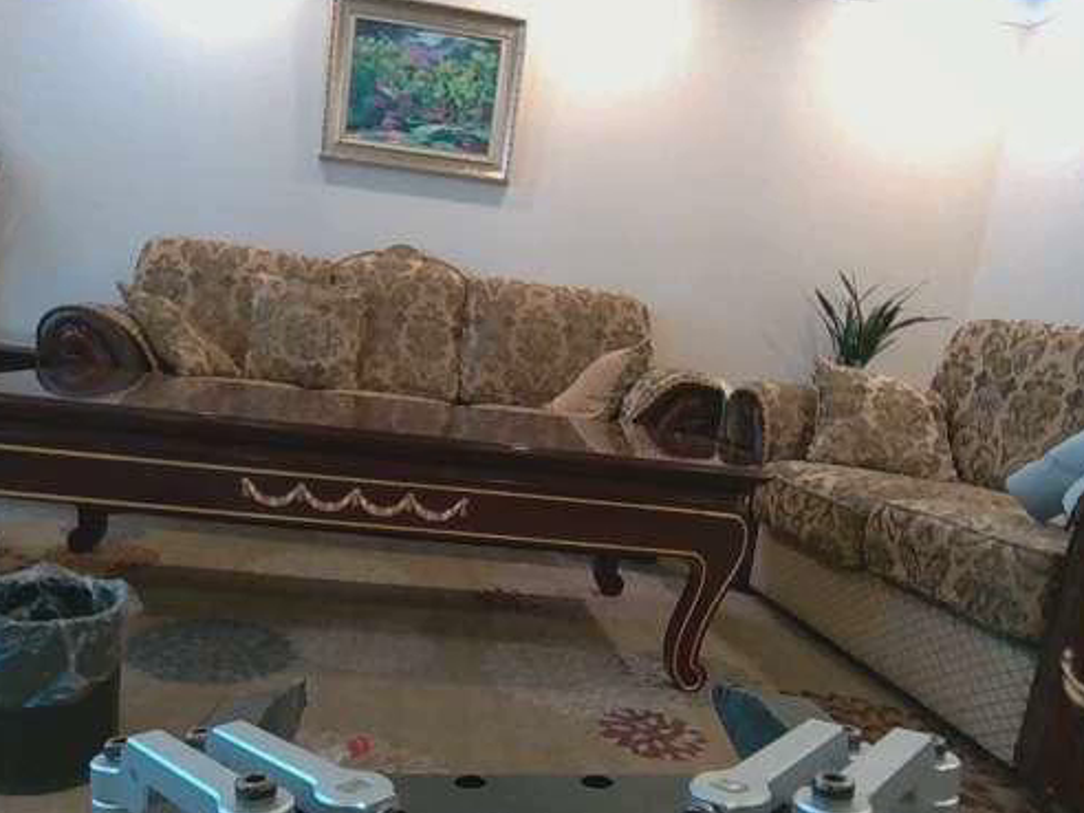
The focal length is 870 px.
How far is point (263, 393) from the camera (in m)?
2.133
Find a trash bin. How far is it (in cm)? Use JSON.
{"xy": [31, 633], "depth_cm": 118.4}
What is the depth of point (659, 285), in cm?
379.6
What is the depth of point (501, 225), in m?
3.681
